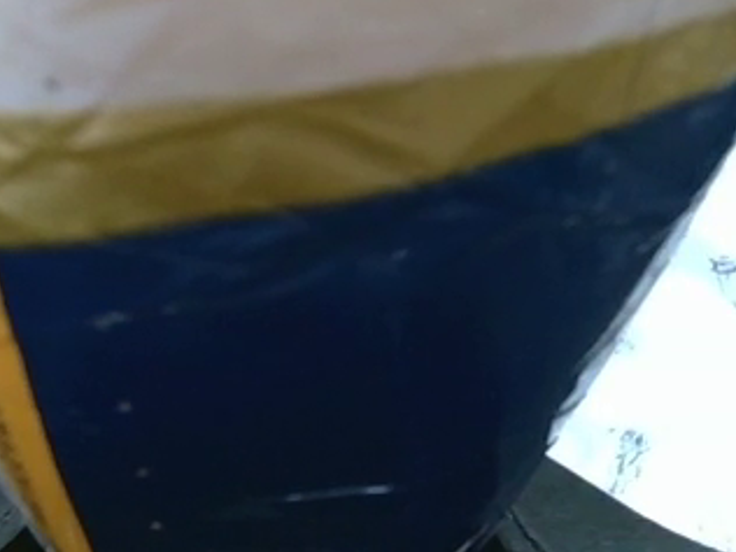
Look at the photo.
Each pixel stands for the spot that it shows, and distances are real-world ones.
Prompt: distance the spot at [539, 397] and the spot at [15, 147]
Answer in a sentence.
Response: It's about 3.6 cm.

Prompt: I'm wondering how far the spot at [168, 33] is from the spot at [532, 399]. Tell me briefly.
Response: Around 3.4 cm.

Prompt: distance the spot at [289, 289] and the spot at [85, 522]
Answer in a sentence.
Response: It's about 2.5 cm.

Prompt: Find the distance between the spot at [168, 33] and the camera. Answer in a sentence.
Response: It's 4.3 cm away.

